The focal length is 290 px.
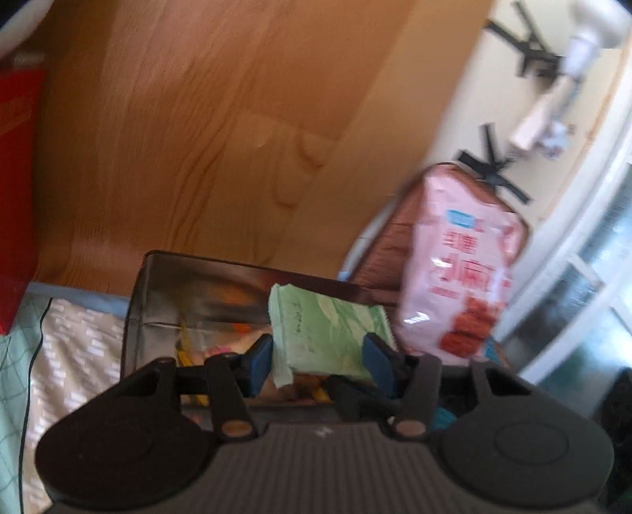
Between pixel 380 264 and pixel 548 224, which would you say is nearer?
pixel 380 264

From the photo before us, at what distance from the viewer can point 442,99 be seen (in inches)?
9.13

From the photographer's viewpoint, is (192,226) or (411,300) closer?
(192,226)

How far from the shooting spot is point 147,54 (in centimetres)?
14.2

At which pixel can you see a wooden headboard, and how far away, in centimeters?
(198, 138), 20.5 centimeters

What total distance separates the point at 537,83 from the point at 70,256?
0.605 meters

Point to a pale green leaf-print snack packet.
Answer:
(328,336)

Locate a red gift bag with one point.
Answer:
(16,177)

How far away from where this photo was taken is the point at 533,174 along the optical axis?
383mm

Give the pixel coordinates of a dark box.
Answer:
(198, 300)

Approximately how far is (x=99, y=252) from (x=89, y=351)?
0.355 feet

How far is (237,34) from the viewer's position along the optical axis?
0.512 ft

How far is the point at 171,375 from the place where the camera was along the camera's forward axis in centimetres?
8.0

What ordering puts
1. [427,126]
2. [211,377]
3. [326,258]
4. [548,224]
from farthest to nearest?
[548,224]
[326,258]
[427,126]
[211,377]

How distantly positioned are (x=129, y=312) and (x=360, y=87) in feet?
0.777

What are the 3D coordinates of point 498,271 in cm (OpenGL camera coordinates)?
(22.8, 0.0, -33.5)

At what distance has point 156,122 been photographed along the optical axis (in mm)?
183

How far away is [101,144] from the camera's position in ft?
0.571

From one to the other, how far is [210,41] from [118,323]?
239 mm

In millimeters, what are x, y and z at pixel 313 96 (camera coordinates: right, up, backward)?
(-8, 141, -206)

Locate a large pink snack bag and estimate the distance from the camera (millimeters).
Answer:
(461, 277), 302 millimeters

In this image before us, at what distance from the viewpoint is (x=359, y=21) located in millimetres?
169
